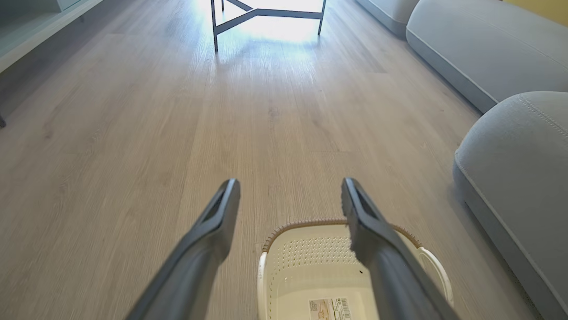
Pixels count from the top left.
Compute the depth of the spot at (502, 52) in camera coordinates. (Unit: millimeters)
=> 953mm
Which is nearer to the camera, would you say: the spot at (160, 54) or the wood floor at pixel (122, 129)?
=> the wood floor at pixel (122, 129)
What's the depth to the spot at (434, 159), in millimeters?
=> 880mm
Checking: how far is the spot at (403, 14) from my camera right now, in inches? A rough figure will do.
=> 65in
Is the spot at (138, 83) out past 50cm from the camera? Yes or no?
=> yes
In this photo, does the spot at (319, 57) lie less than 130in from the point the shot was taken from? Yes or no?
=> yes
